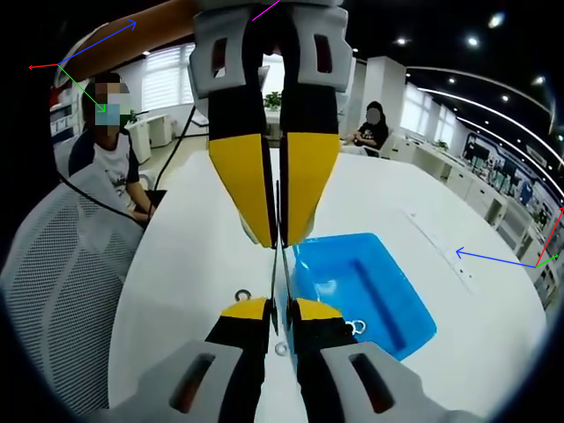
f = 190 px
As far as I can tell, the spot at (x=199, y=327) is 16.1cm from the camera.
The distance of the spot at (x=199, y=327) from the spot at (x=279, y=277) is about 11.8cm.
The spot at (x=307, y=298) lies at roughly 18.4cm from the camera.
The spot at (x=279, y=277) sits 23.4cm from the camera.
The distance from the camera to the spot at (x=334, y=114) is 6.6cm.
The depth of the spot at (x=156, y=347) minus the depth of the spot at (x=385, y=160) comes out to -69.4cm.
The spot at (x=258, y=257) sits 26.0cm from the camera.
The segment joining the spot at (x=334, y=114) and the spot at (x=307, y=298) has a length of 17.4cm.
